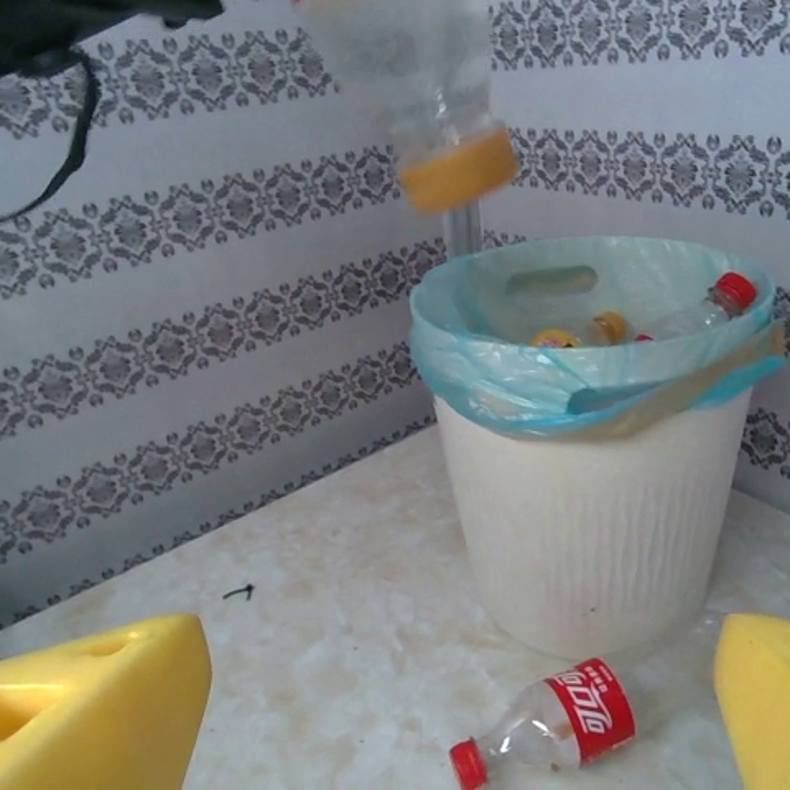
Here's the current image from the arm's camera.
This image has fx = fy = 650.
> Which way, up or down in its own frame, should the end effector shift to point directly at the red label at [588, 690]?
Down.
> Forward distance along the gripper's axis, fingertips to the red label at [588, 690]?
Around 252 millimeters.
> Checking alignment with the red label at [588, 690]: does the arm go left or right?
Right.
